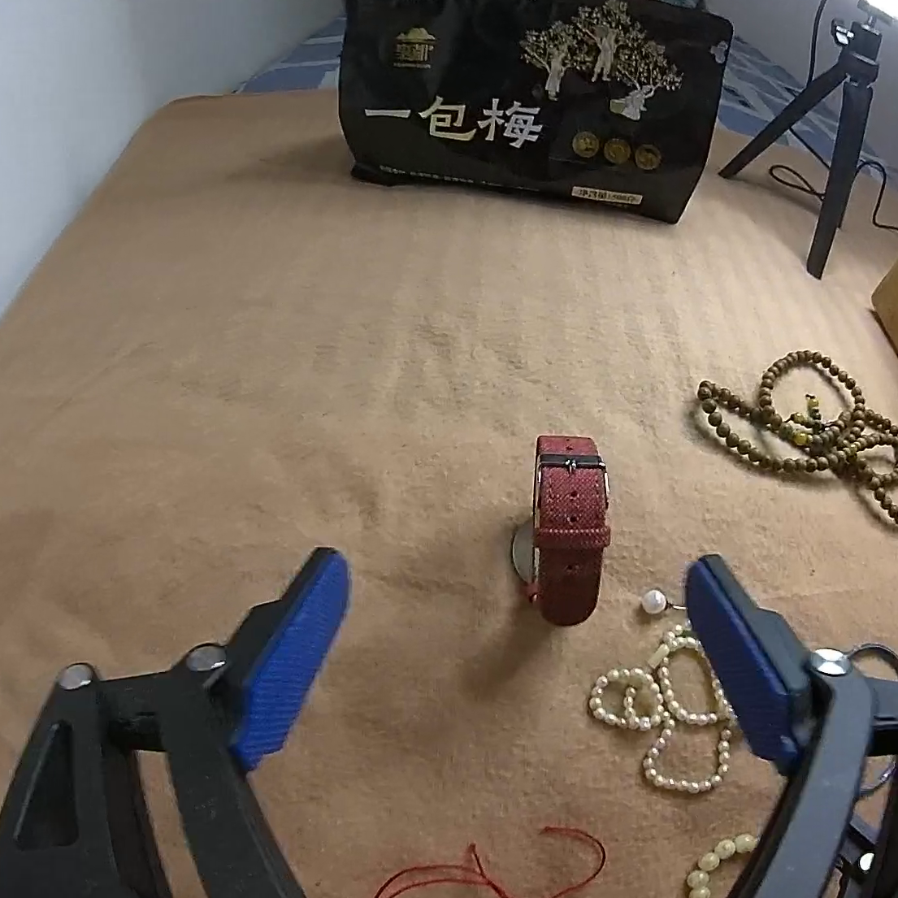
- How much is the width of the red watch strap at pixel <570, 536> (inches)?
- About 0.8 inches.
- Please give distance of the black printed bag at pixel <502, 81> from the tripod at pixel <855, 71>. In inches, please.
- About 10.2 inches.
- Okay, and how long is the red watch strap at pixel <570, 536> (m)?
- About 0.058 meters.
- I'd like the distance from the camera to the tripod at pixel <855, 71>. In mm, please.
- About 226 millimeters.
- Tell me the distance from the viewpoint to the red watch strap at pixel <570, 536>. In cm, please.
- About 13.3 centimeters.
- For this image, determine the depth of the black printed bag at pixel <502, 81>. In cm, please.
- About 25.2 centimeters.
